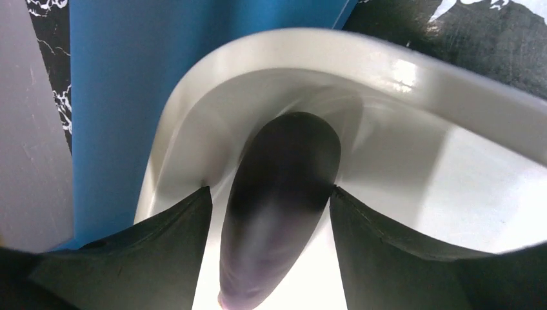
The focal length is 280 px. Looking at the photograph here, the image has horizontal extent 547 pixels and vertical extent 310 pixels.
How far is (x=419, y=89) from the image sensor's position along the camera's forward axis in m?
0.062

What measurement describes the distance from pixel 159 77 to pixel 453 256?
0.686 feet

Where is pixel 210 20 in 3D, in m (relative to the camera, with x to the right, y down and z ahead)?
(-0.038, -0.082, 0.165)

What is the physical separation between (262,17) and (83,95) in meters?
0.217

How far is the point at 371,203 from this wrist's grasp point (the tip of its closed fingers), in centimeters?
5.5

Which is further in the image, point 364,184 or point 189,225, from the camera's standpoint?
point 364,184

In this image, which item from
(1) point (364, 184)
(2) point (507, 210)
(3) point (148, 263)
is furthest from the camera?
(1) point (364, 184)

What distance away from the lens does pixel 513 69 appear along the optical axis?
4.01 inches

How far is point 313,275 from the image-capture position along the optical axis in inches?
7.62

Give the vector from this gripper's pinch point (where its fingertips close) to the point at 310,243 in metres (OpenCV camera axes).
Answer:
(0.026, 0.037, 0.035)

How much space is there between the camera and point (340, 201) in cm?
12.7

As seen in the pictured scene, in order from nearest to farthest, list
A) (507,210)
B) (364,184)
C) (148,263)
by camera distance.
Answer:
1. (148,263)
2. (507,210)
3. (364,184)

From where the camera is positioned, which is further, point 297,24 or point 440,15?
point 297,24

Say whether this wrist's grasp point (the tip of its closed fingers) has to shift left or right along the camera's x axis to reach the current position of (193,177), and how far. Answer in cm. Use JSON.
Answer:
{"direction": "left", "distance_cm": 3.6}

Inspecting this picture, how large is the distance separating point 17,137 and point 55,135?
4.7cm

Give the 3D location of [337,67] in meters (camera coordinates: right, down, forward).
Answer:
(0.015, -0.022, 0.067)

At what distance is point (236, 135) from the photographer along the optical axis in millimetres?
132

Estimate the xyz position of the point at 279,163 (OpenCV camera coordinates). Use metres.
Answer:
(0.002, 0.002, 0.124)

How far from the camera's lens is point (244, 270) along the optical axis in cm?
13.6

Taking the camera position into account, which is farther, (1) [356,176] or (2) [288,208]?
(1) [356,176]

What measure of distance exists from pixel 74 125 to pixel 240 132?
26.2 cm

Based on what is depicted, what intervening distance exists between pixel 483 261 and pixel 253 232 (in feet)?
0.320

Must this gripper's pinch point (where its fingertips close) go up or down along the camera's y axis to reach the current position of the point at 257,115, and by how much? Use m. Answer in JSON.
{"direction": "up", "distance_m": 0.039}

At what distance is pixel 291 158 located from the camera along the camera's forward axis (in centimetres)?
12.4

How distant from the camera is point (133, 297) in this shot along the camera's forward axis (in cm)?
6.6

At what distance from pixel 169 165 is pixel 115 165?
21.0 cm

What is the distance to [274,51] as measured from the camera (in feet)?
0.237
